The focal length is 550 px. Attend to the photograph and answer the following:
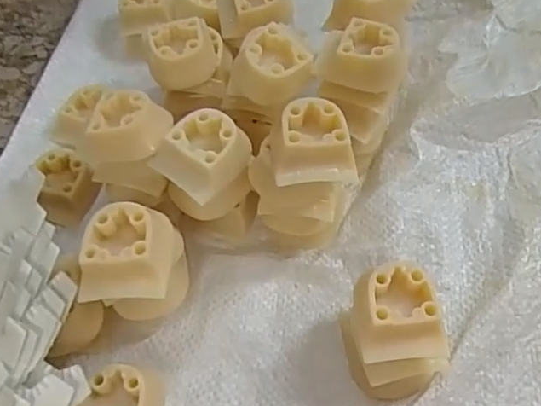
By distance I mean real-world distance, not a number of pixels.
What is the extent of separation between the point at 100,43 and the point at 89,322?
0.698ft

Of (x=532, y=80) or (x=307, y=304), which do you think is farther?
(x=532, y=80)

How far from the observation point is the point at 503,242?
29.7 cm

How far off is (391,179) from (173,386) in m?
0.16

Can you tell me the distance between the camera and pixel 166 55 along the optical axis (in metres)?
0.31

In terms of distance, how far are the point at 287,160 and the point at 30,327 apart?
13.3cm

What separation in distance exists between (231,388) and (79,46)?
255mm

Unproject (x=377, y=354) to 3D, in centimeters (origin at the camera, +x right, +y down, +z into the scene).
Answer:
(4.7, 6.6, 23.6)

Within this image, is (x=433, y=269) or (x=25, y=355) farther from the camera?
(x=433, y=269)

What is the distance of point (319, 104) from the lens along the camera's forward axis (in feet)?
0.84

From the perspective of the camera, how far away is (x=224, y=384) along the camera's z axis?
0.869 ft

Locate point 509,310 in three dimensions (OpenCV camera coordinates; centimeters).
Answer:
(12.1, 5.4, 27.1)

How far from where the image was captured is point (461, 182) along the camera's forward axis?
1.052 feet

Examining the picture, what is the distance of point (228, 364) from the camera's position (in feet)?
0.88

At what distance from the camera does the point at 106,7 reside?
40.4 cm

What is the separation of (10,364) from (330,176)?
160mm

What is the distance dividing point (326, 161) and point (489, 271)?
11.5 centimetres

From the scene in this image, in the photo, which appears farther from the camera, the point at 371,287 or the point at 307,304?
the point at 307,304

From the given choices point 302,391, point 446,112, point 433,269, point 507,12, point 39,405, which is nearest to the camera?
point 39,405

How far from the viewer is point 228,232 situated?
1.018 feet

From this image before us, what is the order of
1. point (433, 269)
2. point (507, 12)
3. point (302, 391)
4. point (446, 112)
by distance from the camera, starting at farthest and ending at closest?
point (507, 12), point (446, 112), point (433, 269), point (302, 391)

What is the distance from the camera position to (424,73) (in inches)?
14.25

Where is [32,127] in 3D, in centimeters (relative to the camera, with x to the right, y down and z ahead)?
(-14.8, -4.7, 34.9)
